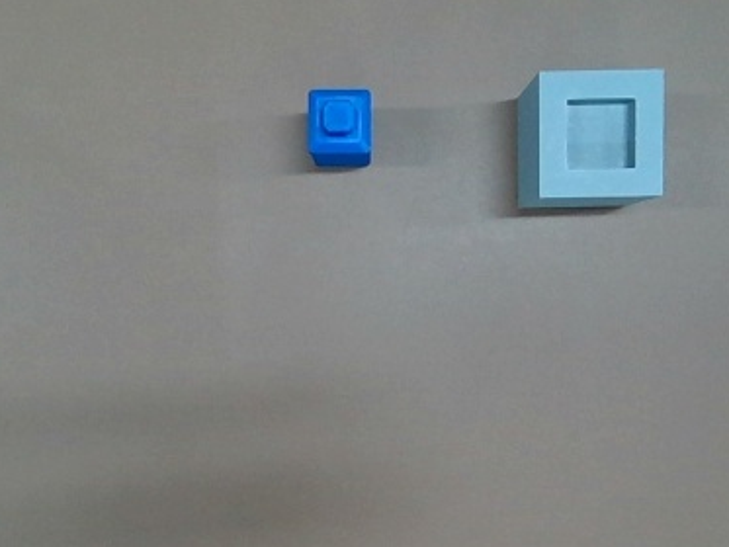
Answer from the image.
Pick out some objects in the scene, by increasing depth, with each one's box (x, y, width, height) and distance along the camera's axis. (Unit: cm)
small blue block: [307, 88, 64, 80], 54.6 cm
light blue square block: [518, 68, 147, 141], 54.8 cm

